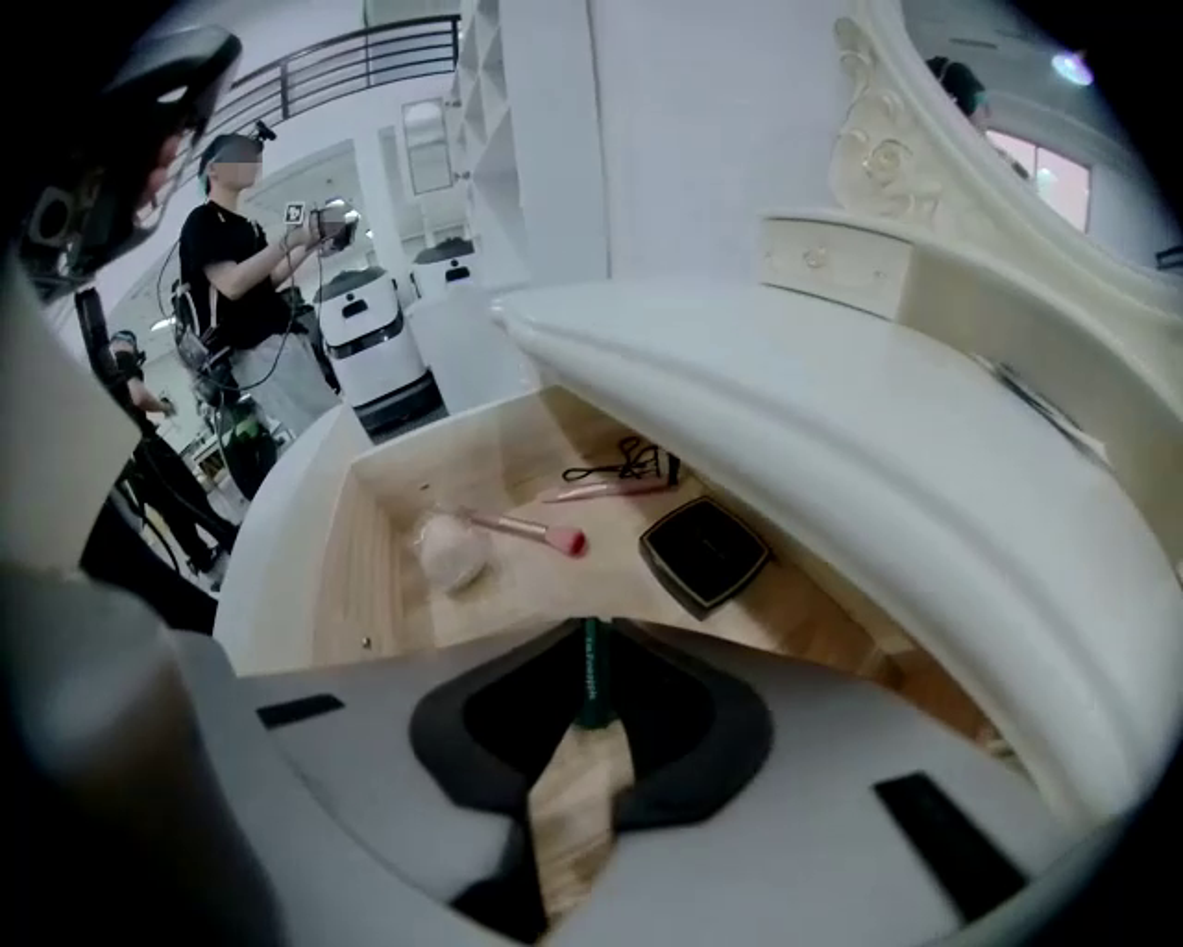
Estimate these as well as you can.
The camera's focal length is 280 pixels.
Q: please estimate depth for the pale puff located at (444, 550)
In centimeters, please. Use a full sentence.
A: The camera is separated from the pale puff located at (444, 550) by 16 centimeters.
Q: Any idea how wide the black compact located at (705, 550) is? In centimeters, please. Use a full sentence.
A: A gripper closing on the black compact located at (705, 550) needs an opening of about 6 centimeters.
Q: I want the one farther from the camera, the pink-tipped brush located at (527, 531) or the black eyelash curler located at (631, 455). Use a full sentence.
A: Given the pink-tipped brush located at (527, 531) and the black eyelash curler located at (631, 455), the farther one from the lens is the black eyelash curler.
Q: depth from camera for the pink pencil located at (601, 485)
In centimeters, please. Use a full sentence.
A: The pink pencil located at (601, 485) has a depth from the camera of 22 centimeters.
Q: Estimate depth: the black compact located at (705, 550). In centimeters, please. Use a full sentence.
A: The estimated depth of the black compact located at (705, 550) from the camera is 16 centimeters.
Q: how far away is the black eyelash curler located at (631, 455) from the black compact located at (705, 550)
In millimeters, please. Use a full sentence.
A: The distance separating the black compact located at (705, 550) and the black eyelash curler located at (631, 455) is roughly 106 millimeters.
